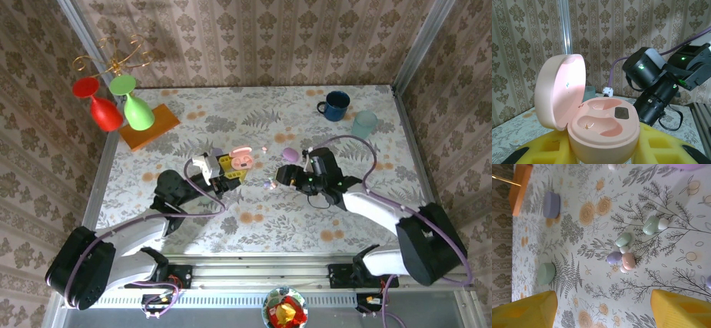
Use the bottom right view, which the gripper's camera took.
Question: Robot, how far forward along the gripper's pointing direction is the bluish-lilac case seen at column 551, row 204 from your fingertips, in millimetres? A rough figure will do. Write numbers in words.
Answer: two hundred twenty-eight millimetres

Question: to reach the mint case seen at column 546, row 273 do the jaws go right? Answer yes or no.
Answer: no

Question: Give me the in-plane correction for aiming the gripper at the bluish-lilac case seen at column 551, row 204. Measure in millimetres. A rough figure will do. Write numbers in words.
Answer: one hundred nine millimetres left, thirty-two millimetres up

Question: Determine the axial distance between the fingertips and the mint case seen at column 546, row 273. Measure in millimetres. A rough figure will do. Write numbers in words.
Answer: one hundred seventy-two millimetres

